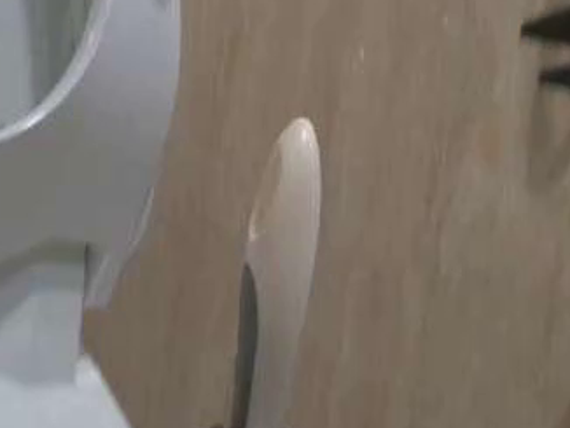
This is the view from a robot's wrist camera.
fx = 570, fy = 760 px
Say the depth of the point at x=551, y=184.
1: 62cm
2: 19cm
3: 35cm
1
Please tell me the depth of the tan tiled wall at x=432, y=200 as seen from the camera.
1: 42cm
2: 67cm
2
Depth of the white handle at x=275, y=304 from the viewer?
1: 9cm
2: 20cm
2
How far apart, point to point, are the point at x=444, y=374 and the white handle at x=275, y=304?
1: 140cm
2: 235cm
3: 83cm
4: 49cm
4
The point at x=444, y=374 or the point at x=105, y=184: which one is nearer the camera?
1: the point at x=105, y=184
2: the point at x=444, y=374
1
